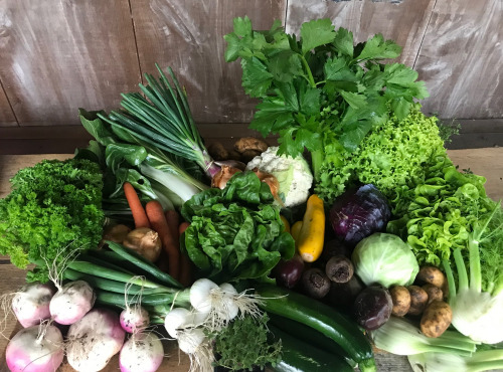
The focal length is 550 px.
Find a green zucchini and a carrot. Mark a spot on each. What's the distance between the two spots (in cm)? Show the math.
Green zucchini: pixel (309, 336), depth: about 88.1 cm
Carrot: pixel (164, 235), depth: about 99.9 cm
Gap in the image plane: about 29.3 cm
Depth gap = 99.9 - 88.1 = 11.8 cm
Straight-line distance = sqrt(gap in the image plane^2 + depth gap^2) = sqrt(29.3^2 + 11.8^2) = 31.6 cm
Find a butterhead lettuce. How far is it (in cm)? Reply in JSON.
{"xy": [235, 230], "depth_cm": 91.5}
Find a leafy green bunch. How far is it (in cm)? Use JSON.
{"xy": [321, 85], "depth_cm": 94.5}
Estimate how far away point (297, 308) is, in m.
0.882
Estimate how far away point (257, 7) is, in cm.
125.5
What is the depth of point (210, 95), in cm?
143.9
